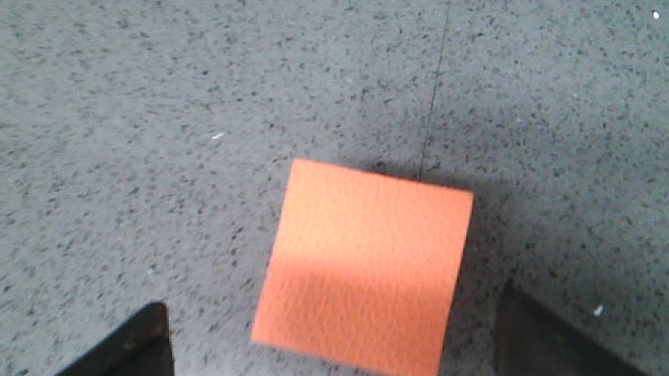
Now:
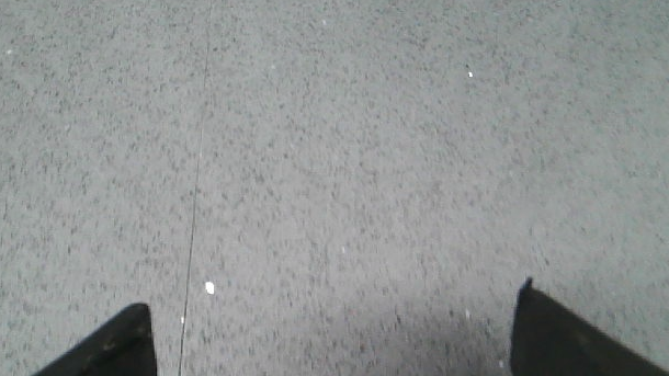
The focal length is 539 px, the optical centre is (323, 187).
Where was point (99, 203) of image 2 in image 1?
[254, 286]
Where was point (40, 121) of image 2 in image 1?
[177, 118]
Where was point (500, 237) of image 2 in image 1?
out of view
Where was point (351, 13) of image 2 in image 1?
out of view
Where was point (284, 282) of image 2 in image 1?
out of view
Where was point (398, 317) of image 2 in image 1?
out of view
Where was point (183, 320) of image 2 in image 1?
out of view
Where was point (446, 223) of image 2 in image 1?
out of view
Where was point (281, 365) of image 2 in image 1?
out of view
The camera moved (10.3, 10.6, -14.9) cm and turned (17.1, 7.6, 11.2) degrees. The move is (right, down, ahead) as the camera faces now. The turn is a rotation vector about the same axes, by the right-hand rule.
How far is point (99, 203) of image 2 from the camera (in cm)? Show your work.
In image 1: (254, 286)
Lens distortion: small
Corrected for the turn = (254, 286) rotated by (-17.1, -7.6, -11.2) degrees = (208, 494)
Parallax in y = 494 - 203 = 291 px
Pixels from centre = 494 - 187 = 307 px
Depth = (focal length * move down - pixels from centre * move ahead) / parallax = (539 * 10.6 - 307 * (-14.9)) / 291 = (5713.4 - (-4574.3)) / 291 = 10287.7 / 291 = 35.4 cm
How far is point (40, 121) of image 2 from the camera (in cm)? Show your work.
In image 1: (177, 118)
Lens distortion: small
Corrected for the turn = (177, 118) rotated by (-17.1, -7.6, -11.2) degrees = (99, 319)
Parallax in y = 319 - 121 = 198 px
Pixels from centre = 319 - 187 = 132 px
Depth = (focal length * move down - pixels from centre * move ahead) / parallax = (539 * 10.6 - 132 * (-14.9)) / 198 = (5713.4 - (-1966.8)) / 198 = 7680.2 / 198 = 38.8 cm
